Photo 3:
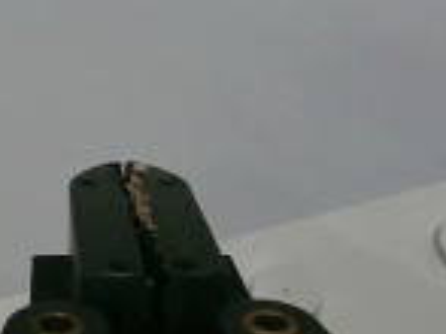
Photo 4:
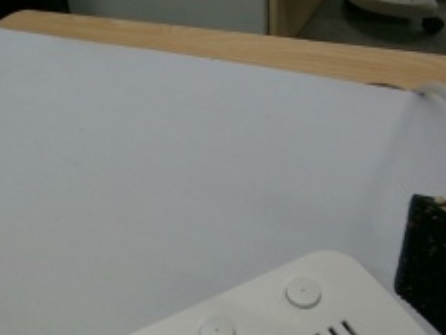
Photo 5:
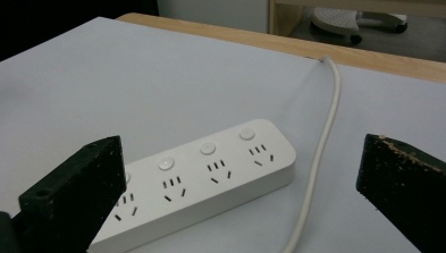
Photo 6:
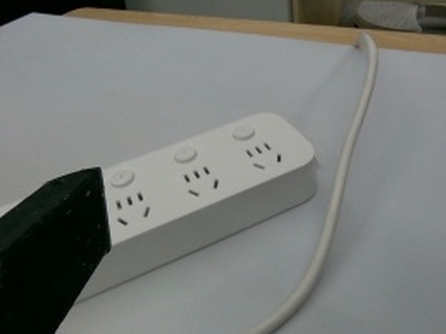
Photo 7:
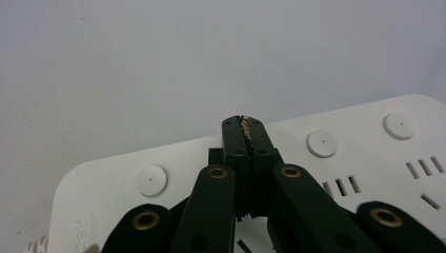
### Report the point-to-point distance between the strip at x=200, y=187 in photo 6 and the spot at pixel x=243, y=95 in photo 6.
Measured point to point, the strip at x=200, y=187 in photo 6 and the spot at pixel x=243, y=95 in photo 6 are 15.9 centimetres apart.

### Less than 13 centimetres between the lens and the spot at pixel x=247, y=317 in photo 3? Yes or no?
Yes

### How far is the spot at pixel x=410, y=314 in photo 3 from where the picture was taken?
Along the camera's viewing axis, the spot at pixel x=410, y=314 in photo 3 is 14.6 centimetres out.

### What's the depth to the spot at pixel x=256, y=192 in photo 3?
The spot at pixel x=256, y=192 in photo 3 lies at roughly 19.7 centimetres from the camera.

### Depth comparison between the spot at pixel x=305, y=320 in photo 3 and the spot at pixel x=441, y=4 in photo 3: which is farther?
Of the spot at pixel x=305, y=320 in photo 3 and the spot at pixel x=441, y=4 in photo 3, the one sitting further away is the spot at pixel x=441, y=4 in photo 3.

